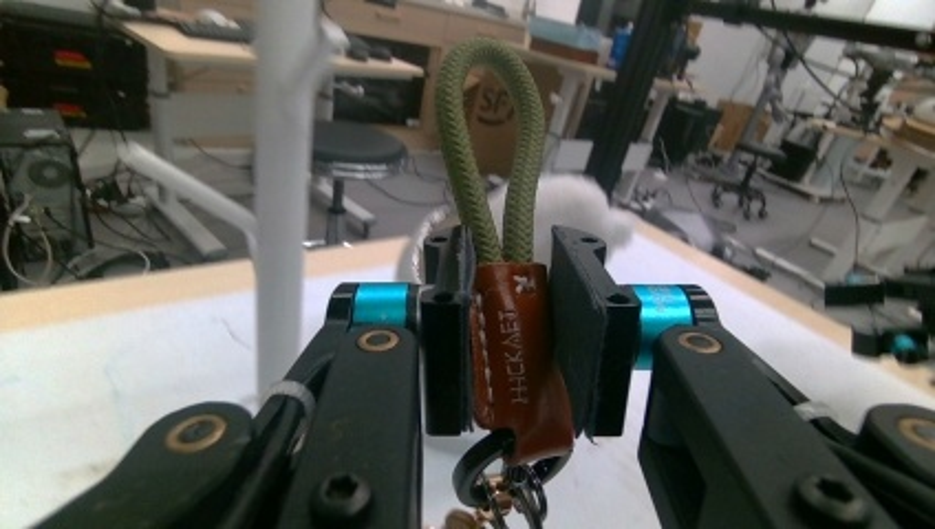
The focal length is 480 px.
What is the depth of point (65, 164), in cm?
126.0
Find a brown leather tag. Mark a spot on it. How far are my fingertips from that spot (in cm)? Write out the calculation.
Where the fingertips would meet: at (508, 296), depth ≈ 11.4 cm
Brown leather tag: at (521, 395), depth ≈ 9.3 cm
Ahead = object depth - fingertip depth = 9.3 - 11.4 = -2.1 cm
Right of the fingertips ≈ 0.1 cm
Down from the fingertips ≈ 1.8 cm
Straight-line distance = sqrt(ahead^2 + right^2 + down^2) = sqrt((-2.1)^2 + 0.1^2 + 1.8^2) = 2.8 cm
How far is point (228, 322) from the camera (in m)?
0.34
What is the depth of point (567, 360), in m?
0.09
